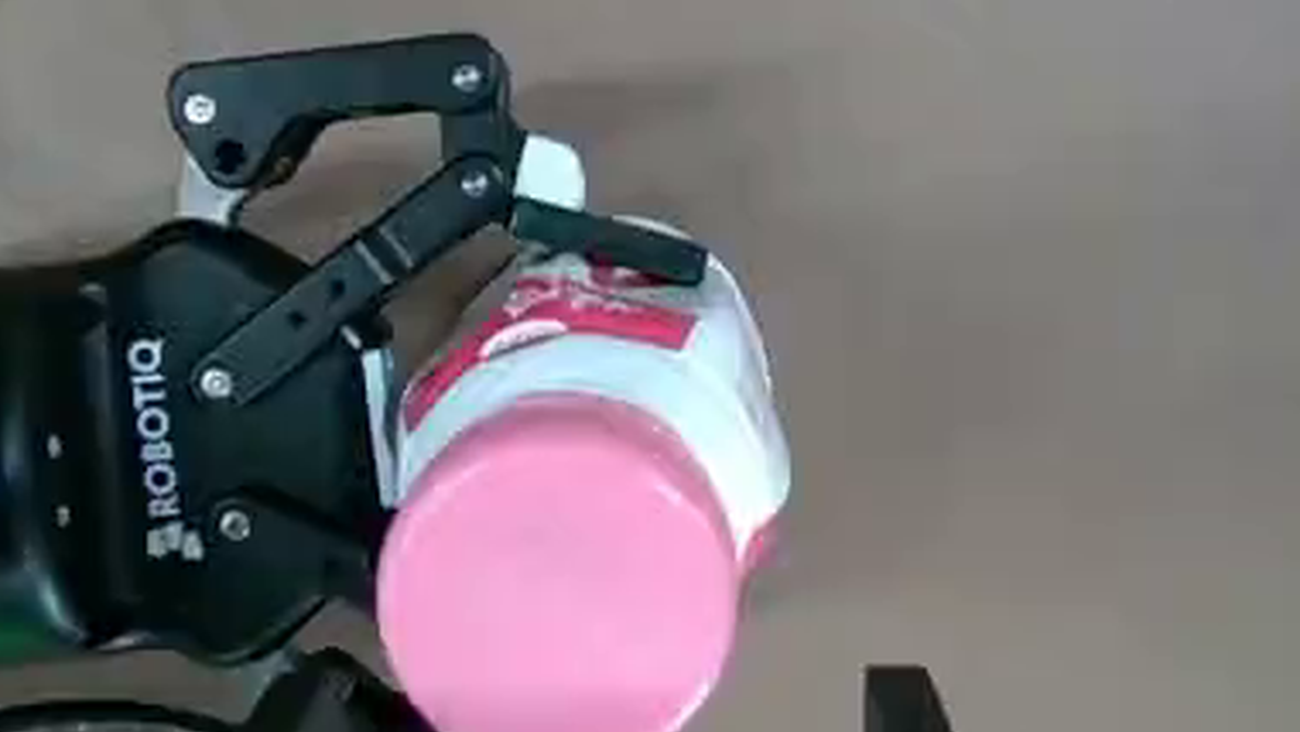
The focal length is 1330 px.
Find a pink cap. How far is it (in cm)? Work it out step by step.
Position in the image: (555, 572)
Opposite edges: (378, 586), (737, 586)
Span in the image = 737 - 378 = 359 px
Real span ≈ 3.8 cm
Depth = focal length × real span / span in the image = 1330 × 3.8 / 359 = 14.1 cm
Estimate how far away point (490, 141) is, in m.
0.252
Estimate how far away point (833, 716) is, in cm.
35.1
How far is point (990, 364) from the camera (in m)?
0.347
